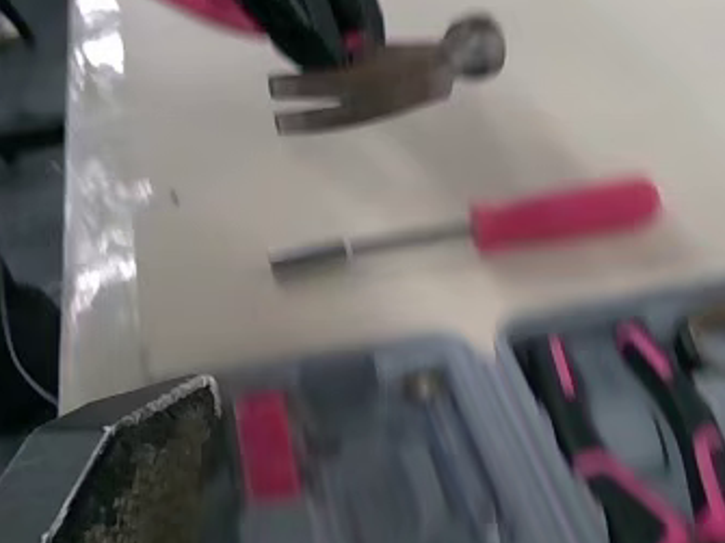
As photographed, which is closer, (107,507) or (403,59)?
(107,507)

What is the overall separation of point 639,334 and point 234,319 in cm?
15.2

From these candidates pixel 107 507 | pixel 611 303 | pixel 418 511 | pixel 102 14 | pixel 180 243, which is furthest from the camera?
pixel 102 14

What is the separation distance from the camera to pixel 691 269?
1.149 ft

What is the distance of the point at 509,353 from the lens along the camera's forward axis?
290mm

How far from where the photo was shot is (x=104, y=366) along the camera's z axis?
315 mm

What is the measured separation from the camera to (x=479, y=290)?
340mm

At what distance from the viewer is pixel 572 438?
0.262 m

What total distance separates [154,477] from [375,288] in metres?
0.266

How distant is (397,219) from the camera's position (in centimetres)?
38.0

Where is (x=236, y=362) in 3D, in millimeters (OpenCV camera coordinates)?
(-46, 34, 313)

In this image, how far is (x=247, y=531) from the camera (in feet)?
0.774

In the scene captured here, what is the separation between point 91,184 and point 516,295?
207 millimetres

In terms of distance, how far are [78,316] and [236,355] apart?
0.231 ft

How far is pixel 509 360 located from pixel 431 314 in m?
0.050

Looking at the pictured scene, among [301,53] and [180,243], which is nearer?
[301,53]

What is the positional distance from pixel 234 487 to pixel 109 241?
164mm

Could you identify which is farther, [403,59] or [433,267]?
[433,267]

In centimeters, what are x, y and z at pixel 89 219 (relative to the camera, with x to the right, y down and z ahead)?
(-12.1, -2.2, 39.1)

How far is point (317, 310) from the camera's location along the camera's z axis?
333 mm

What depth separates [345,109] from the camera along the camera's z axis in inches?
10.78

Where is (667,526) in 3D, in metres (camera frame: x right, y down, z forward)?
(0.088, 0.074, 0.234)

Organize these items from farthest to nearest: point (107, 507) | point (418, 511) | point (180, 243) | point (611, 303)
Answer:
point (180, 243)
point (611, 303)
point (418, 511)
point (107, 507)
